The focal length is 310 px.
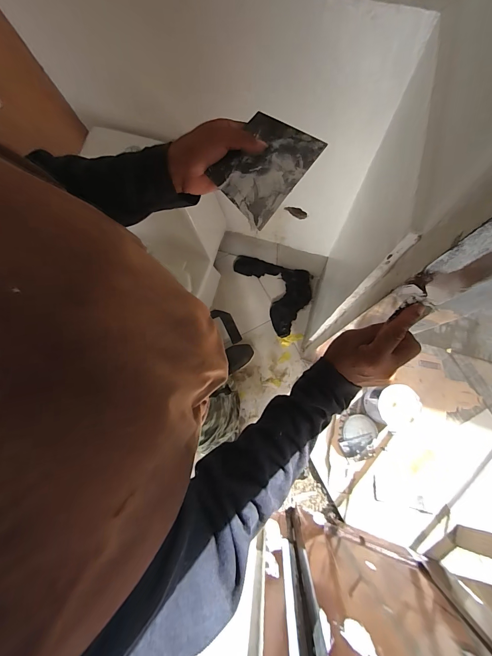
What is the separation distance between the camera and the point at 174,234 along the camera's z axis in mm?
1114

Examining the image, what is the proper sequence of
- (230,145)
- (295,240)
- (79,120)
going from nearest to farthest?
(230,145) → (79,120) → (295,240)

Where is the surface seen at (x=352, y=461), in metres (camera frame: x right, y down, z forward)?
(0.486, 0.560, 1.420)

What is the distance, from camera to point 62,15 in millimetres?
617

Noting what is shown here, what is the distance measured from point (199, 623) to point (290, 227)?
1.052 meters

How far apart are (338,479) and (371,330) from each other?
1243 millimetres

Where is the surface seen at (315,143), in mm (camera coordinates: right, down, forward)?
(92, -243, 359)

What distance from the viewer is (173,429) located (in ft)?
1.067

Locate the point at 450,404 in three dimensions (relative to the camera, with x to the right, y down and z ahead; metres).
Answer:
(0.977, 0.339, 1.431)

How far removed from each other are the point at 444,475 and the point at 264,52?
170.6cm

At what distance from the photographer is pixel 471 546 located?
1.264m

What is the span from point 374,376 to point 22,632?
1.073 ft

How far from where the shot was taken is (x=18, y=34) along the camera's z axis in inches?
27.08

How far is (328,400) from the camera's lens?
398 millimetres

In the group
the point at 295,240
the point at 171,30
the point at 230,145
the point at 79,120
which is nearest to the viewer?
the point at 230,145

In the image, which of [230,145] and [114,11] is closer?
[230,145]

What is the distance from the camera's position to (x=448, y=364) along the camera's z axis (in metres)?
1.477

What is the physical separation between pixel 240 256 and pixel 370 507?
1291mm

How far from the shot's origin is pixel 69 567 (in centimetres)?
20.9

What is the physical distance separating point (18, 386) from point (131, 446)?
0.332 feet

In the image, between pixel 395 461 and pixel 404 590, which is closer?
pixel 404 590

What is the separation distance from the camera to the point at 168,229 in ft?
3.619

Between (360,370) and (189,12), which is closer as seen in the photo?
(360,370)
